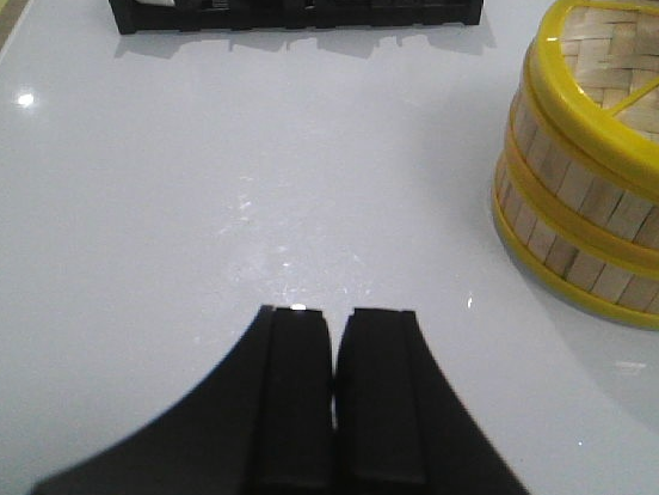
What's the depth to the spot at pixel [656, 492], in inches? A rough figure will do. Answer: Somewhere near 14 in.
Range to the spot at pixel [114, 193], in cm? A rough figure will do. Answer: Roughly 49 cm.
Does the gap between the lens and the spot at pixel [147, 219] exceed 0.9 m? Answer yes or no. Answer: no
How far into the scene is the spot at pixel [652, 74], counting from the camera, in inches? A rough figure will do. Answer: Depth: 13 in.
